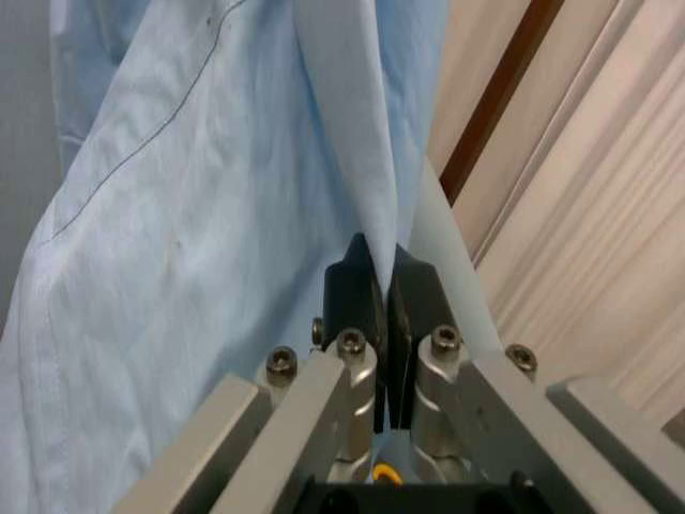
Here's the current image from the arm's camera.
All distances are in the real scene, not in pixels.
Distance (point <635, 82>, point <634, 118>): 62 mm
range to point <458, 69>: 752 mm
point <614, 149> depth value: 784 mm
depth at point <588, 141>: 815 mm
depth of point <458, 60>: 741 mm
